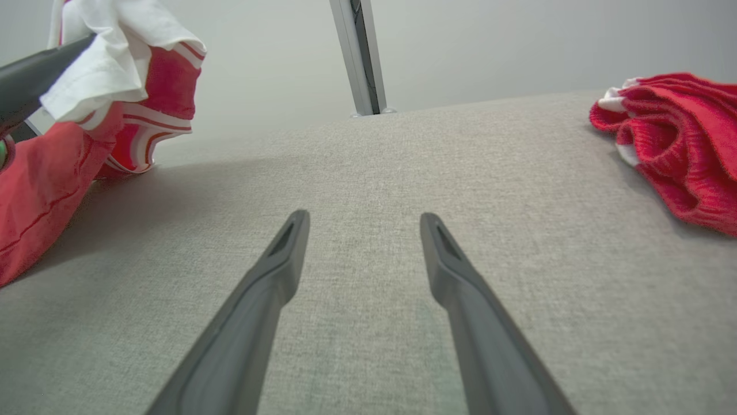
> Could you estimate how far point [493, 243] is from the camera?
About 15.5 cm from the camera.
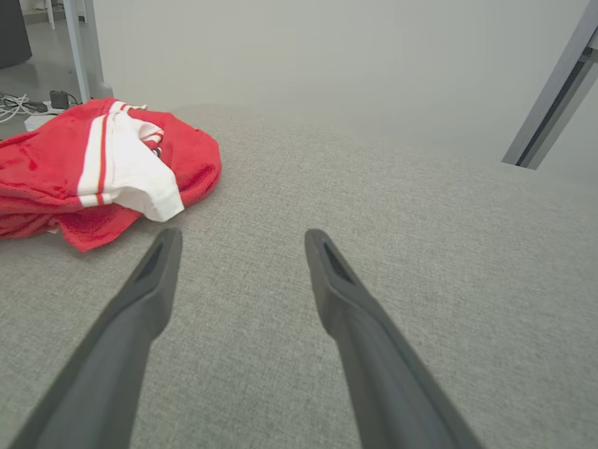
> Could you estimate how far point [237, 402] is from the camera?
About 15.3 cm from the camera.
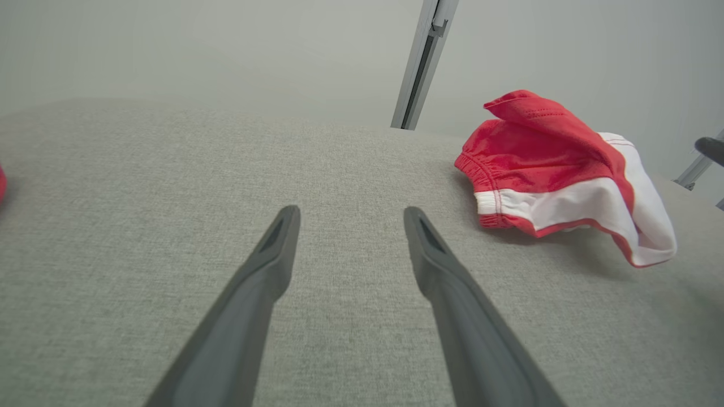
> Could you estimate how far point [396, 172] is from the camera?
About 28.6 cm from the camera.
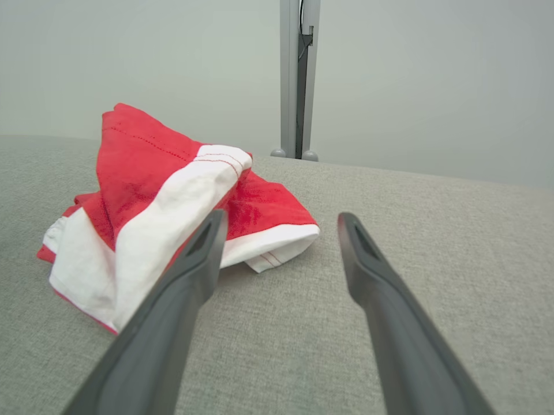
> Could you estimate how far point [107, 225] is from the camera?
About 15.5 cm from the camera.
